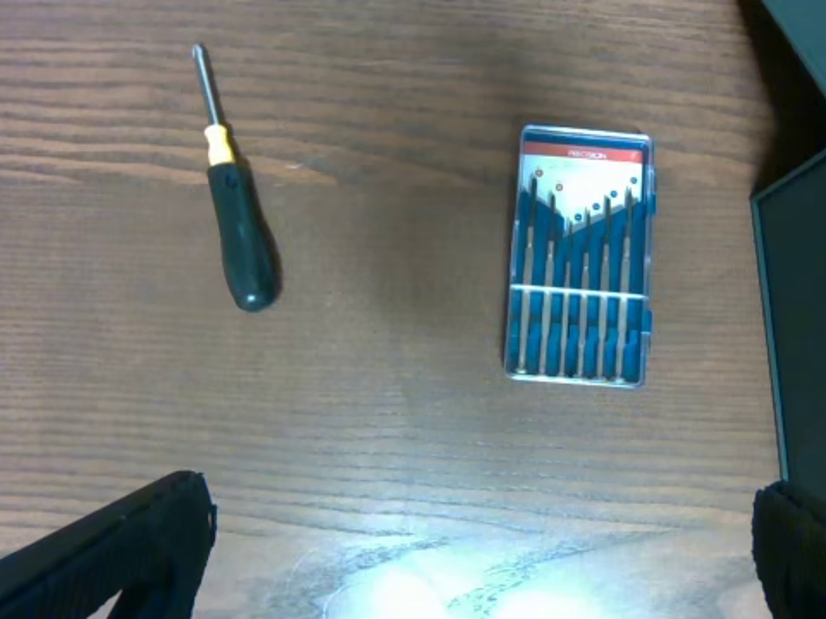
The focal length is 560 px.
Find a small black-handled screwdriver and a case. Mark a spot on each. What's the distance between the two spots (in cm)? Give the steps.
Small black-handled screwdriver: at (234, 191), depth ≈ 27.8 cm
Case: at (582, 257), depth ≈ 28.9 cm
Offset in the image plane ≈ 17.8 cm
Depth offset = 28.9 - 27.8 = 1.1 cm
Total distance = √(offset in the image plane² + depth offset²) = √(17.8² + 1.1²) = 17.8 cm
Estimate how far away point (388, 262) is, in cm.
29.3
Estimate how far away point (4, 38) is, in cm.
30.1
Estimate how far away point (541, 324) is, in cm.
28.4
